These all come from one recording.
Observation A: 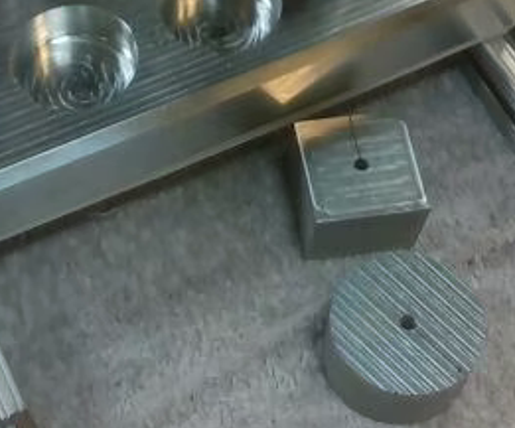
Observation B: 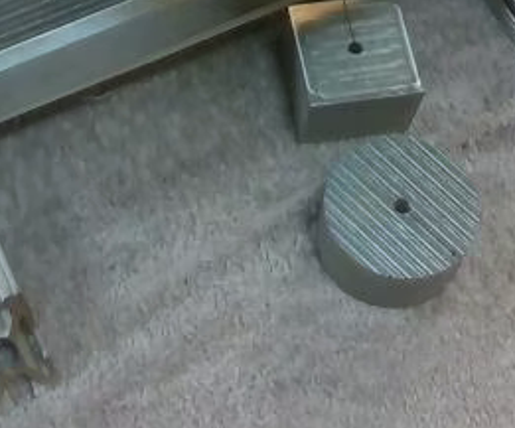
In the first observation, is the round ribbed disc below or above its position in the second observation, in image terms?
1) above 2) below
2
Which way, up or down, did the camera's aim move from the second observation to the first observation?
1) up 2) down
1
